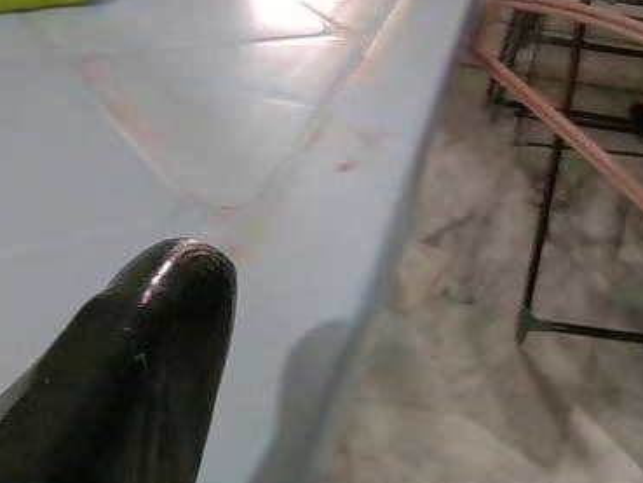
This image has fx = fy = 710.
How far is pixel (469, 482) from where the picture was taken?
96.1 centimetres
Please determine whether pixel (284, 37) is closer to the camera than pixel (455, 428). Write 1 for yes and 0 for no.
1
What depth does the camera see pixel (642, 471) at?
98.9 centimetres
